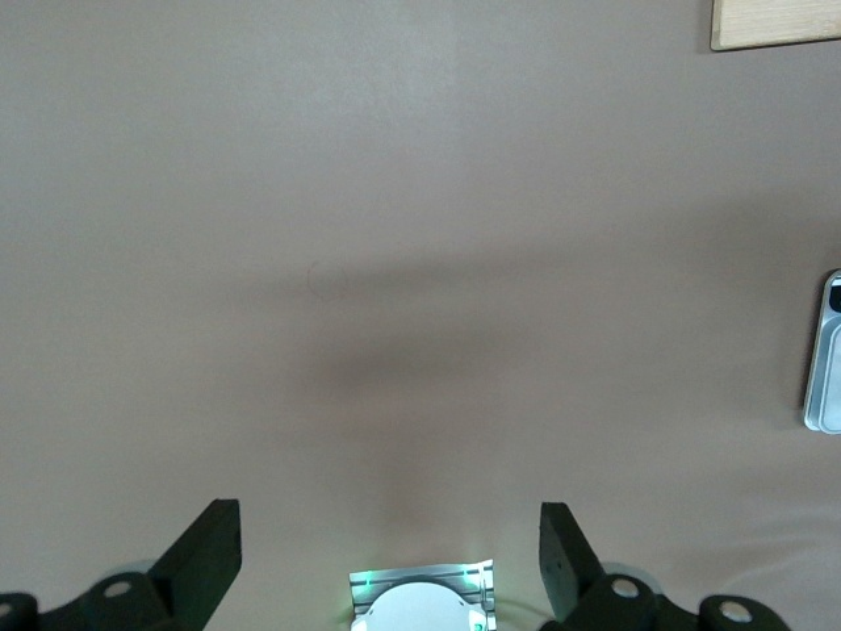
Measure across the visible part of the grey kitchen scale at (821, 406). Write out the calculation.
Real size ≈ 16.8 cm
Opposite edges: (822, 292), (822, 430)
Apparent size = 430 - 292 = 138 px
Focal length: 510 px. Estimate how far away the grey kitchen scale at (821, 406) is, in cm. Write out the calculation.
Depth = focal length · real size / apparent size = 510 · 16.8 / 138 = 62.1 cm
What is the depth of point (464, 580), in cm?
70.0
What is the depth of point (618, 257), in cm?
55.9
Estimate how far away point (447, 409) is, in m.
0.612
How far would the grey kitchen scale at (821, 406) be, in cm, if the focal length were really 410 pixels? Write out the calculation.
Depth = focal length · real size / apparent size = 410 · 16.8 / 138 = 49.9 cm
